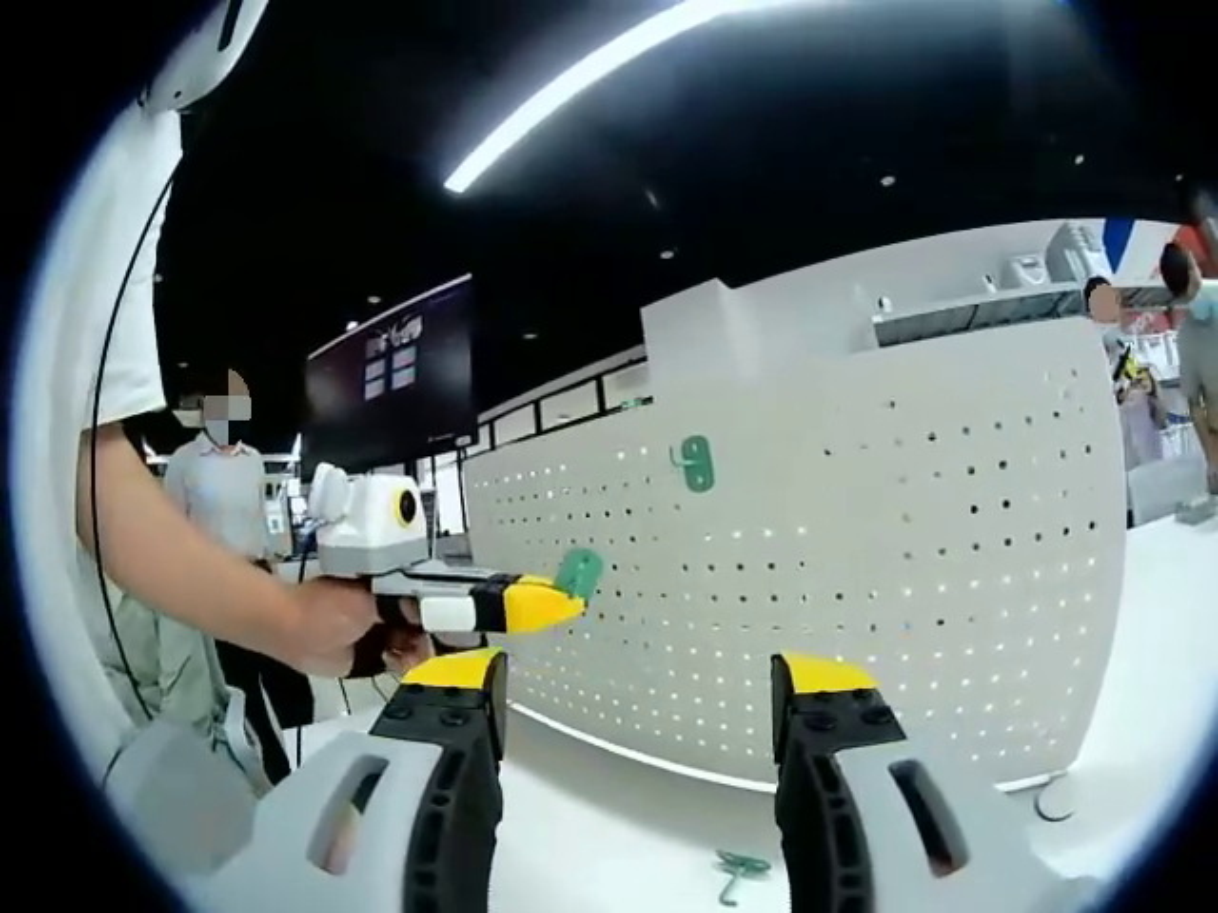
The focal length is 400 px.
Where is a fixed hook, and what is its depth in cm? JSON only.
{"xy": [695, 463], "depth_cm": 32.1}
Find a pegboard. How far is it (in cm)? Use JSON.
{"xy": [857, 552], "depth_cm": 24.4}
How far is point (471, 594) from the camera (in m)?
0.209
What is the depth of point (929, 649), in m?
0.206
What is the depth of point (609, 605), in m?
0.381
